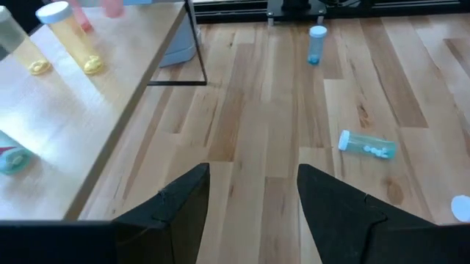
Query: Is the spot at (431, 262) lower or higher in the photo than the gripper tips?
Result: lower
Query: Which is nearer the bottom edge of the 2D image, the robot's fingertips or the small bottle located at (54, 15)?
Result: the robot's fingertips
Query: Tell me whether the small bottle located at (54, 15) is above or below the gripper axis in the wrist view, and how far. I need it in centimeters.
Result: up: 8.2
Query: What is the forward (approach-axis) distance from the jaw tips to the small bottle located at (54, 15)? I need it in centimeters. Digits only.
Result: 12.4
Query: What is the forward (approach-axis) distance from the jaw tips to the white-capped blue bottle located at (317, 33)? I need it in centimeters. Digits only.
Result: 32.9
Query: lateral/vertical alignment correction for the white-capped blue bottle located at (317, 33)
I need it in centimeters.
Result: right: 12.3 / up: 7.9
